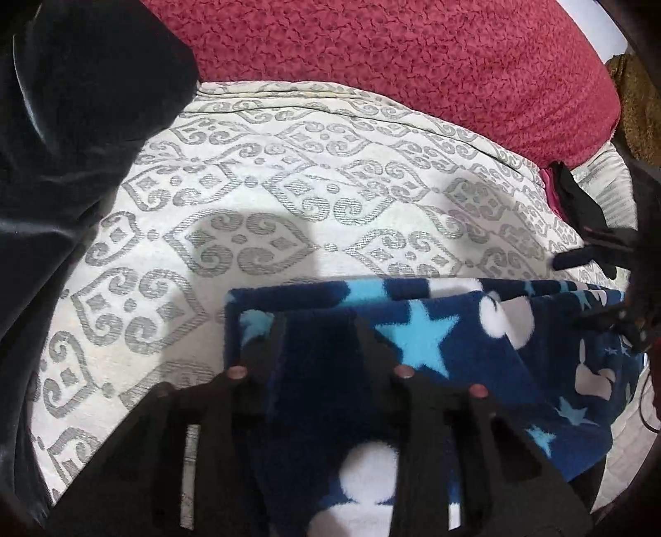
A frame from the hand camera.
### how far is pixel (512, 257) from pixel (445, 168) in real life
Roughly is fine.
0.14 metres

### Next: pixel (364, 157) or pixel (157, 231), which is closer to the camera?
pixel (157, 231)

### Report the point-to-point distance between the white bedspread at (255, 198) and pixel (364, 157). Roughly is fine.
0.13 metres

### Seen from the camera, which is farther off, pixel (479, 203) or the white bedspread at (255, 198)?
pixel (479, 203)

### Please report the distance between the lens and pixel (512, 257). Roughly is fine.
0.23 metres

